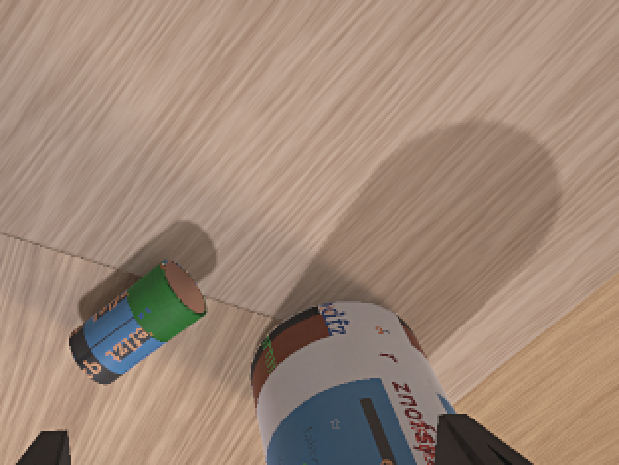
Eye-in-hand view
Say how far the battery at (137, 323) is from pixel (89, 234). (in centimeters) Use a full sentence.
A straight line from the battery at (137, 323) to pixel (89, 234) would be 3.9 cm long.
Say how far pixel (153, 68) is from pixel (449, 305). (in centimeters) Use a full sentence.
A straight line from pixel (153, 68) to pixel (449, 305) would be 16.1 cm long.
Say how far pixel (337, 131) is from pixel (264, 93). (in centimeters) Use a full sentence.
A straight line from pixel (337, 131) to pixel (264, 93) would be 3.1 cm long.
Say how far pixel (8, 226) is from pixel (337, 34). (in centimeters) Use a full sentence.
A straight line from pixel (8, 226) to pixel (337, 34) would be 13.7 cm long.
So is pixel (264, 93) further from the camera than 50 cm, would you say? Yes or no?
No
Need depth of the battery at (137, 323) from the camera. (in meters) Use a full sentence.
The distance from the camera to the battery at (137, 323) is 0.244 m.
